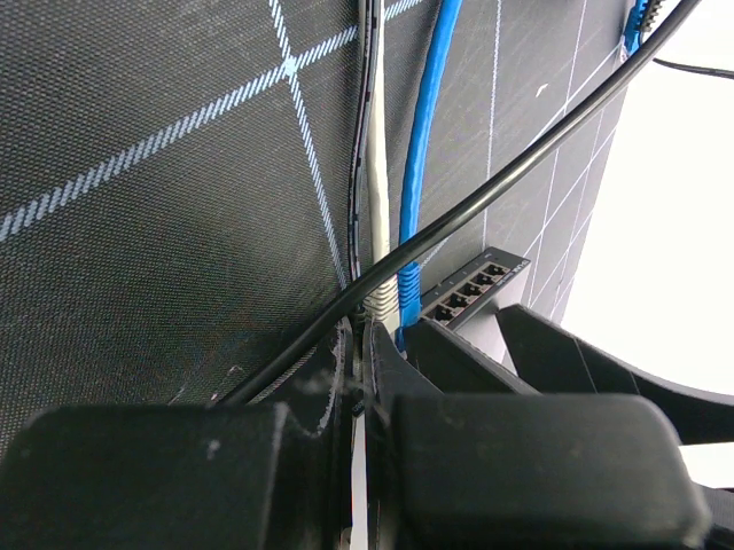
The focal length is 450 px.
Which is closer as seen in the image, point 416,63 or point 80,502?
point 80,502

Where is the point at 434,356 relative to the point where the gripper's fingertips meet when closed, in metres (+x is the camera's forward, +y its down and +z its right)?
(0.007, 0.009, 0.026)

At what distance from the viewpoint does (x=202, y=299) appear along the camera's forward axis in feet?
0.353

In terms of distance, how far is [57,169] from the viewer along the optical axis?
0.241ft

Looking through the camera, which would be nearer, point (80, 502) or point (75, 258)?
point (80, 502)

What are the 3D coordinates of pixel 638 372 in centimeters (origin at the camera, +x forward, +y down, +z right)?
(19.8, 4.2, 12.0)

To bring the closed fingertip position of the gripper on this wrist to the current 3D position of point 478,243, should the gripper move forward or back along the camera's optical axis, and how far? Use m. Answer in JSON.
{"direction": "forward", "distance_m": 0.100}

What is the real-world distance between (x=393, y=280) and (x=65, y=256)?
100 millimetres

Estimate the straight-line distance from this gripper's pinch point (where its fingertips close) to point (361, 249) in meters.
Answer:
0.029

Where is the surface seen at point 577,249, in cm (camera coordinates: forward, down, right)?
(54.1, -3.4, 25.2)

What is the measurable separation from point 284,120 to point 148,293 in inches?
2.00

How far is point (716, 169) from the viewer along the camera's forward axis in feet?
1.419

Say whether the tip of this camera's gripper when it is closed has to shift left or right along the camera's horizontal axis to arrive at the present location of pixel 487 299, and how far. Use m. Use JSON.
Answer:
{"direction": "right", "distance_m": 0.060}

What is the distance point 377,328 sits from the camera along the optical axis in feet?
0.450

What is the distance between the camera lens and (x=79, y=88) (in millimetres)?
72

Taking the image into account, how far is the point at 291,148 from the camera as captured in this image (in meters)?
0.113

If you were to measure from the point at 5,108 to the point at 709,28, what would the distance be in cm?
49.1

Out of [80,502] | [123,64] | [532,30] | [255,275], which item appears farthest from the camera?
[532,30]

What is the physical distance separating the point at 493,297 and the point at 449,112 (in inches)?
3.64

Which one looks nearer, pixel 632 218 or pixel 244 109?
pixel 244 109

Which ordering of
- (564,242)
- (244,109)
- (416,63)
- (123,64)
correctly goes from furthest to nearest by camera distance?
(564,242)
(416,63)
(244,109)
(123,64)

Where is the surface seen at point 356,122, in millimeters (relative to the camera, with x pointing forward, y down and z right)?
(129, -44, -3)

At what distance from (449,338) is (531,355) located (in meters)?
0.090

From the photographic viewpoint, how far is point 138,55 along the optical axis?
3.03 inches

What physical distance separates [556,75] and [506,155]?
64 millimetres

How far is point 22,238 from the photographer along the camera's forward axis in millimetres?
73

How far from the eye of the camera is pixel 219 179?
0.099m
